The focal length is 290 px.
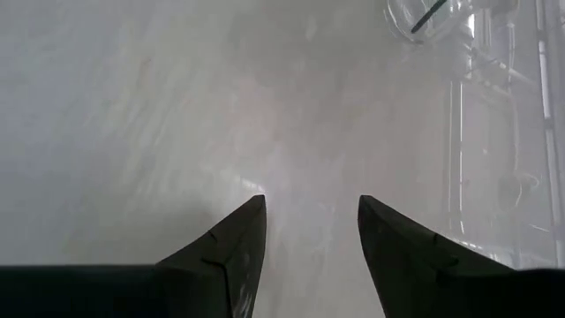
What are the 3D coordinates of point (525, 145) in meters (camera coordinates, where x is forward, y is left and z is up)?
(0.262, -0.222, 0.014)

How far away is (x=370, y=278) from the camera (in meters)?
0.170

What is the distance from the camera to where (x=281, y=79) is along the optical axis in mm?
170

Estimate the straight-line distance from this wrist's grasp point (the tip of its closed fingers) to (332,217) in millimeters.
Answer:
62

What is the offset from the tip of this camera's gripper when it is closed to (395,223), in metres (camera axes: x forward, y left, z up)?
(-0.029, -0.020, 0.001)

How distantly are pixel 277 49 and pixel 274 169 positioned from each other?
74 mm

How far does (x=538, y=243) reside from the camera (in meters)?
0.242

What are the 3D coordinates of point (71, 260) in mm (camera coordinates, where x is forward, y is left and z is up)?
(115, 88, -40)

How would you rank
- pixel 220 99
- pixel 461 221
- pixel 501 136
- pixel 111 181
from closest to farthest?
pixel 111 181, pixel 220 99, pixel 461 221, pixel 501 136

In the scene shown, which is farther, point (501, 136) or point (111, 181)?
point (501, 136)

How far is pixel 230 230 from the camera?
7.4 centimetres

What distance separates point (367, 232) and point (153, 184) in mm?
97

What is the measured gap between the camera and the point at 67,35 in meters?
0.129

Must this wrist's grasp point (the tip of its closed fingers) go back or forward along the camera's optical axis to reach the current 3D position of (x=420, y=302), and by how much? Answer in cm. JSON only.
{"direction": "back", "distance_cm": 4.4}

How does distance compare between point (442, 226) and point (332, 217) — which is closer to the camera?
point (332, 217)

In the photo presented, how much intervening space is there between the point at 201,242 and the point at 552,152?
13.88 inches

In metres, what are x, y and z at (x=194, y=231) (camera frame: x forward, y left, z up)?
(0.136, 0.044, -0.034)

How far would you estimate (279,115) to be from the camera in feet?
0.542

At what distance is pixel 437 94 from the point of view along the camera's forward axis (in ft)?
0.737

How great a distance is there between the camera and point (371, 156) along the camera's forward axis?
187 mm

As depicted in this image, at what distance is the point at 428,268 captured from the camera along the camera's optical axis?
0.061 metres

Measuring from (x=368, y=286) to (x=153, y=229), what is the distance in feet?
0.406

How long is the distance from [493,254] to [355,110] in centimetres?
15.8

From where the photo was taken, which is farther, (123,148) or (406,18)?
(406,18)

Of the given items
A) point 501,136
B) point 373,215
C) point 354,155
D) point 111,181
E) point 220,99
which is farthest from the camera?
point 501,136

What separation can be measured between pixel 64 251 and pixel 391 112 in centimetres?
19.9

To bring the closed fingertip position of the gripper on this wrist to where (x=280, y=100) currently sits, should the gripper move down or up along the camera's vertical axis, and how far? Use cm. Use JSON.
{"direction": "up", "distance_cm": 5.4}
